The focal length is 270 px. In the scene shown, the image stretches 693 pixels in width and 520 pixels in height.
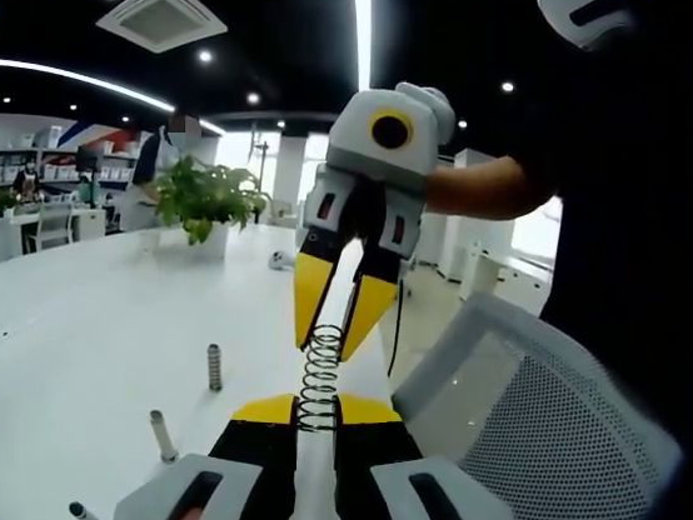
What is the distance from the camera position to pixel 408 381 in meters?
0.304

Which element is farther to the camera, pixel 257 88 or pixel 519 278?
pixel 257 88

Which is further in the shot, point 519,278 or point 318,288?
point 519,278

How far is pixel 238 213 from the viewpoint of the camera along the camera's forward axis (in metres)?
0.777

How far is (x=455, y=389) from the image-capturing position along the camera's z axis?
0.249 metres

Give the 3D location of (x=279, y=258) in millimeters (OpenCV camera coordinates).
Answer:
(-213, -7, 827)

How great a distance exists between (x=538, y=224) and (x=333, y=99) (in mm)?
4094

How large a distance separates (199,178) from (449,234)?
4.915m

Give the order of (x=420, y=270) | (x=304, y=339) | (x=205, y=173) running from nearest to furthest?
(x=304, y=339) < (x=205, y=173) < (x=420, y=270)

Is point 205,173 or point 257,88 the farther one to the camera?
point 257,88

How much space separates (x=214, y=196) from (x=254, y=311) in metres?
0.422

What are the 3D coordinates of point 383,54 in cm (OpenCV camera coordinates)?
(51.1, -248.0, 246.9)

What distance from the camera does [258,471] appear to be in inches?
1.93

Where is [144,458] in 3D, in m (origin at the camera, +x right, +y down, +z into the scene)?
(-0.163, 0.164, 0.123)

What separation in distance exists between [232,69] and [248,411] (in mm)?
4387

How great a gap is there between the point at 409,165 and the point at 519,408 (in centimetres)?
22.1

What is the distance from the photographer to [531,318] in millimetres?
207

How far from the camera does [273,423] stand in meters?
0.074

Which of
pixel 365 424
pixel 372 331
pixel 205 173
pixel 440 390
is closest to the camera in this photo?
pixel 365 424

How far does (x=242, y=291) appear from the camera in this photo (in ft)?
1.806

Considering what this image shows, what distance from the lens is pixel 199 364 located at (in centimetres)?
27.7

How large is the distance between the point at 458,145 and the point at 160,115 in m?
6.249

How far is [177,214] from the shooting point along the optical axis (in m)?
0.678
